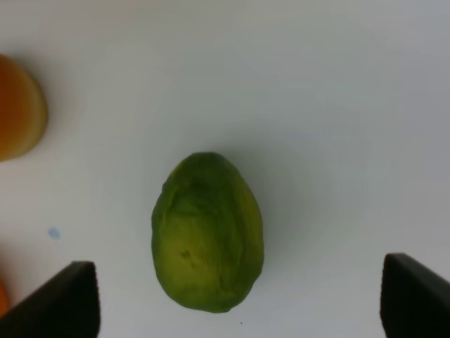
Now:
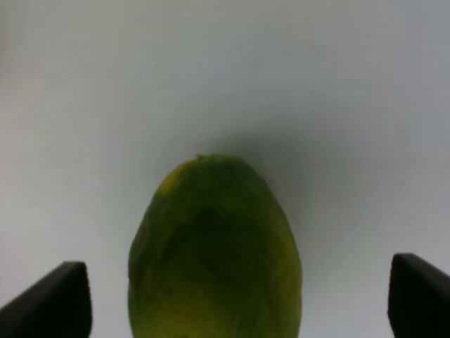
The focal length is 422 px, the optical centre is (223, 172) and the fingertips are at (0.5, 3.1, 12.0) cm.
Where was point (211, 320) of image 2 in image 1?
[201, 240]
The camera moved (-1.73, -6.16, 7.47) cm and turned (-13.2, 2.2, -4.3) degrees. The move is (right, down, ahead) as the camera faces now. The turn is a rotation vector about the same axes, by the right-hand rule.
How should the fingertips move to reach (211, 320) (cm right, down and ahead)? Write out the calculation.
In image 1: (201, 240)
Lens distortion: small
With the camera's turn undone = (201, 240) rotated by (13.2, -2.2, 4.3) degrees = (184, 140)
Parallax in y = 140 − 320 = -180 px
Pixels from centre = 140 − 172 = -32 px
Depth = (focal length × move down − pixels from centre × move ahead) / parallax = (422 × (-6.16) − (-32) × 7.47) / (-180) = (-2599.52 − (-239.04)) / (-180) = -2360.48 / (-180) = 13.1 cm
Right of the camera = (x − centre x) × depth / focal length = (211 − 223) × 13.1 / 422 = -0.4 cm
Down from the camera = (y − centre y) × depth / focal length = (320 − 172) × 13.1 / 422 = 4.6 cm
From the fingertips = (right, down, depth) − fingertips = (-0.4, 4.6, 13.1) − (0.5, 3.1, 12.0) = (-0.9, 1.5, 1.1) cm
Between the fingers? no
